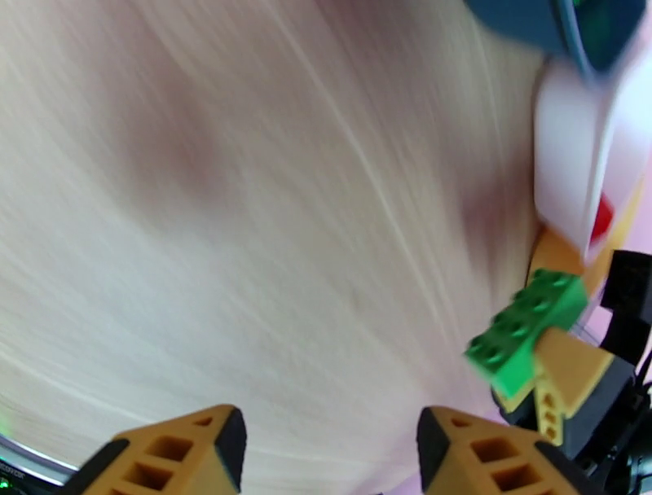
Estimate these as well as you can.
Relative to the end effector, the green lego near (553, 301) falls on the right.
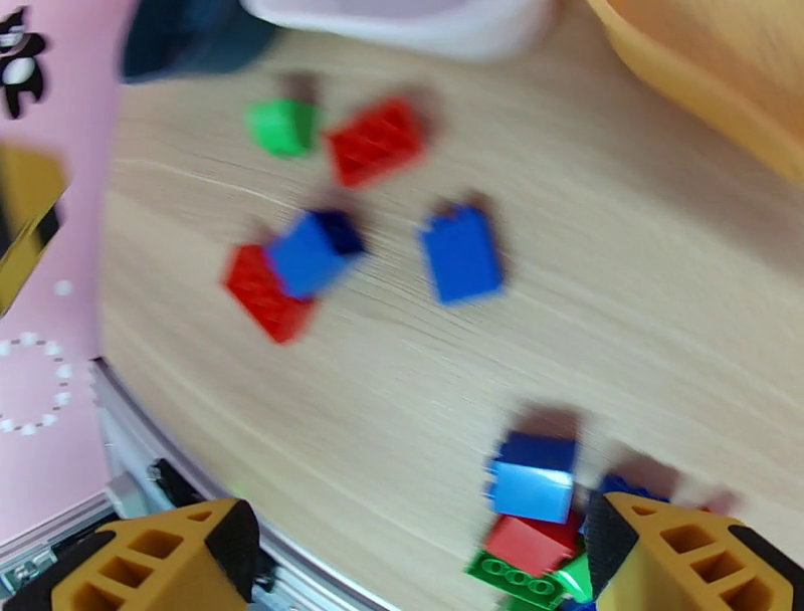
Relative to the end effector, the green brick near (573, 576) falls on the right.
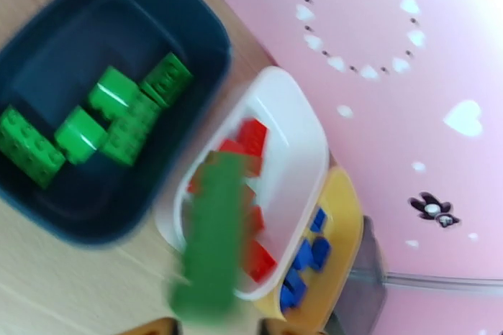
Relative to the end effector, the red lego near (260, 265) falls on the right.
